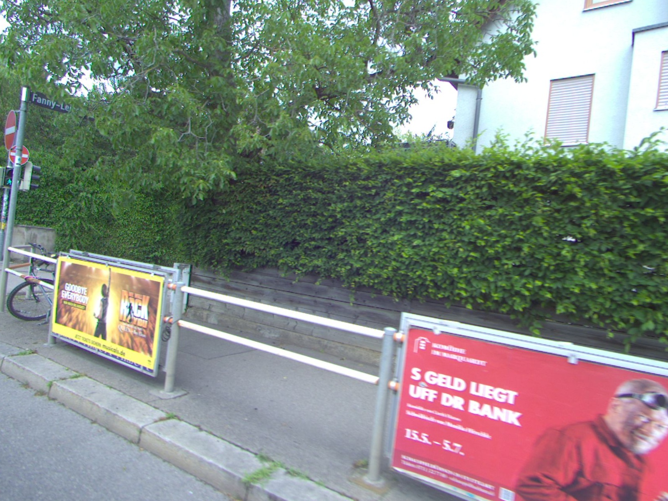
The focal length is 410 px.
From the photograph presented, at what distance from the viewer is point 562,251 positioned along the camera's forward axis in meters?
4.16

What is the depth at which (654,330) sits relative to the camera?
11.9 feet

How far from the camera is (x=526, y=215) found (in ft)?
14.0

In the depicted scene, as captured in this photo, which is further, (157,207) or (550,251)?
(157,207)

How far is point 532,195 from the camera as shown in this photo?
14.0 ft

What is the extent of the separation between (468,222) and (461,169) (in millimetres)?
604

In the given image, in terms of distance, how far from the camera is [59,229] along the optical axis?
14258mm

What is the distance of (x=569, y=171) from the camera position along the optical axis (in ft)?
13.6

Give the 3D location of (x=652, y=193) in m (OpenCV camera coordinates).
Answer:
(2.99, -0.52, 3.81)

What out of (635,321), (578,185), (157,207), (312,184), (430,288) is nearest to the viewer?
(635,321)

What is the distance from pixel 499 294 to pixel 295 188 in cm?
302

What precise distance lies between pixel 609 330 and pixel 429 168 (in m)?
2.54

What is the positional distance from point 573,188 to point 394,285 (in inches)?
86.0

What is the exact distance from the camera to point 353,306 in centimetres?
538

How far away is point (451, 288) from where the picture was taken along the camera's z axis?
15.6 feet

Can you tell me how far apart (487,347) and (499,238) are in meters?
1.27

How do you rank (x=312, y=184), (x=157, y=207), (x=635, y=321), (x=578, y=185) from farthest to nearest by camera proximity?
(x=157, y=207), (x=312, y=184), (x=578, y=185), (x=635, y=321)

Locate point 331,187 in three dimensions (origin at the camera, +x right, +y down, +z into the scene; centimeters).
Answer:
(-3, -81, 555)

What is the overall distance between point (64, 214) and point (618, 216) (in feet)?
52.1

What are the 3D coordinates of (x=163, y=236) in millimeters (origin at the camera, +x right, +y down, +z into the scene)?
(-7025, -550, 17222)

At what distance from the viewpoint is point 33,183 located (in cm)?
1387

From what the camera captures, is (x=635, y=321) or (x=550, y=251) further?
(x=550, y=251)

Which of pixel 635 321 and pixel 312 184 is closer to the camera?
pixel 635 321
